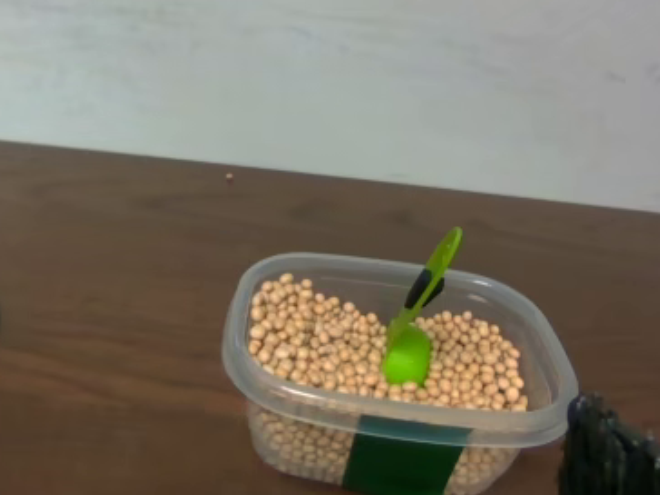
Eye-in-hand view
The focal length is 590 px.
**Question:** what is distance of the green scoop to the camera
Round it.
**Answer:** 28 cm

